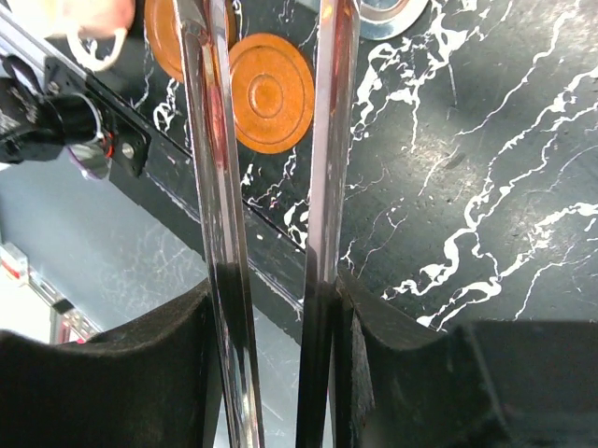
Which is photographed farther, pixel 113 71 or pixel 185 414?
pixel 113 71

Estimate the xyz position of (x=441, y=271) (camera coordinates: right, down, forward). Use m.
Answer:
(0.133, 0.041, 0.343)

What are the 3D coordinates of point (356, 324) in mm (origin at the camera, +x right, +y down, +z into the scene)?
(13, 22, 82)

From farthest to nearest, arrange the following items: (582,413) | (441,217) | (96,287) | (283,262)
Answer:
1. (96,287)
2. (283,262)
3. (441,217)
4. (582,413)

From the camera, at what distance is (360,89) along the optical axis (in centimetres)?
31.6

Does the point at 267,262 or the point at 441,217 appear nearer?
the point at 441,217

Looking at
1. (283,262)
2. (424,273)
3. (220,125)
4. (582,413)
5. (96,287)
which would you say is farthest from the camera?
(96,287)

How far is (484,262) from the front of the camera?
321 mm

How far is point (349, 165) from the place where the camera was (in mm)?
347

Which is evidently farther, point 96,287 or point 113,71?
point 96,287

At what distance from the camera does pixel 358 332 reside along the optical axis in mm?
77

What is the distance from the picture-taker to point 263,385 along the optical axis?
539mm

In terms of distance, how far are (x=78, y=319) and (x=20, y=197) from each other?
274mm

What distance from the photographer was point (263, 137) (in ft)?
1.209

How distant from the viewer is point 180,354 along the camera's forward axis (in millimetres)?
73

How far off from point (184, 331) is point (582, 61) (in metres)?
0.299

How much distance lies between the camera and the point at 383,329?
0.254 feet

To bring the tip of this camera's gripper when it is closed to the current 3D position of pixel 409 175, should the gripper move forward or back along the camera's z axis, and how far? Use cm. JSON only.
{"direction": "forward", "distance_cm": 17.5}

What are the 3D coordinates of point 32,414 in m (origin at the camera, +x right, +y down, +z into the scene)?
(-0.027, 0.019, 0.037)

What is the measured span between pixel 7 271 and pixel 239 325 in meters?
0.933

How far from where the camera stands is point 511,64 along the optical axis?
10.22 inches

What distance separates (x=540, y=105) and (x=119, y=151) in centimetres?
47.8

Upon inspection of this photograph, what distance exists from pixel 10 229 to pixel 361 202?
78.7 cm

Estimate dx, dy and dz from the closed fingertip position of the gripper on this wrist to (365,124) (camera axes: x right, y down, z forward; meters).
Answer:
(0.067, -0.108, 0.176)

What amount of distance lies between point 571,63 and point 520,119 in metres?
0.044

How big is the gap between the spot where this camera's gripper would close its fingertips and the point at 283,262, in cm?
28.6

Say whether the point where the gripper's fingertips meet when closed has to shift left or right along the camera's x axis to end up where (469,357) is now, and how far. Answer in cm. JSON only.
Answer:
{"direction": "right", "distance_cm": 2.5}
